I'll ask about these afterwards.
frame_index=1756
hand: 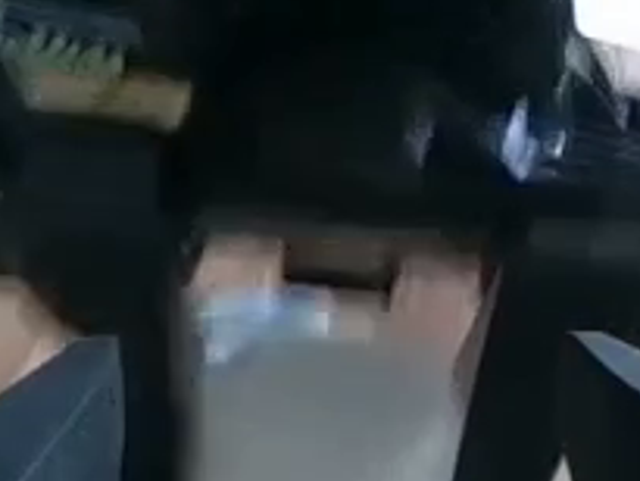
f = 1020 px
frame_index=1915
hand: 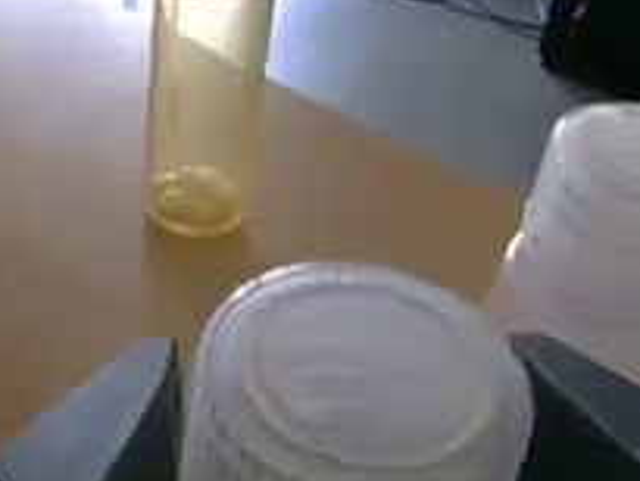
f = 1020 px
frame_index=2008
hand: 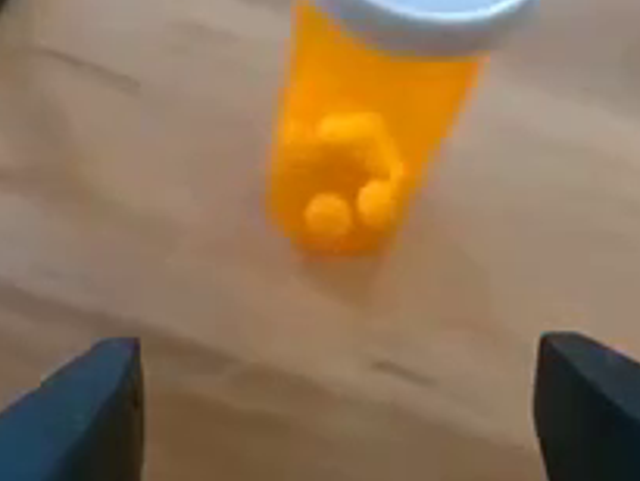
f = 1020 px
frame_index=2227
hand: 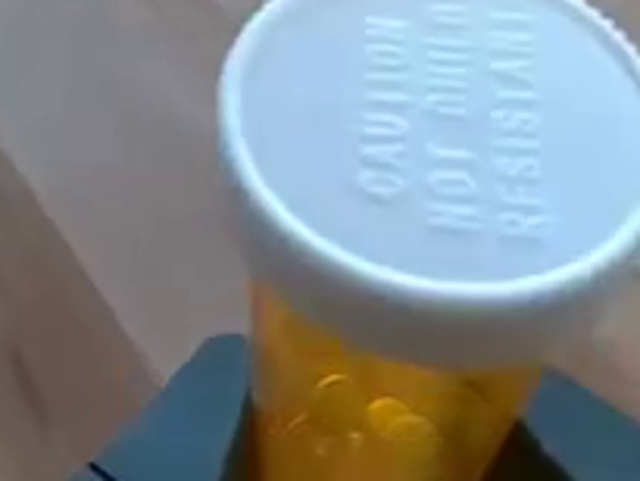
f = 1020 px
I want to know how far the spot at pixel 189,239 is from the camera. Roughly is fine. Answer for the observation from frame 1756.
Roughly 15 cm from the viewpoint.
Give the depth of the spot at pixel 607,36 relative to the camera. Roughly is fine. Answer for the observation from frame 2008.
It's 17 cm away.
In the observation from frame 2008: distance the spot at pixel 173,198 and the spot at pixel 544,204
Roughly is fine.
The distance is about 6 cm.
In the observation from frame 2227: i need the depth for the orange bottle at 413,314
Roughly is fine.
That's 6 cm.
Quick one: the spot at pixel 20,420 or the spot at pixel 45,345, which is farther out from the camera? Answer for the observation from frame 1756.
The spot at pixel 45,345, I'd say.
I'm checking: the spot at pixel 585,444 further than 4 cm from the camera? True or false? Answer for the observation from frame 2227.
true
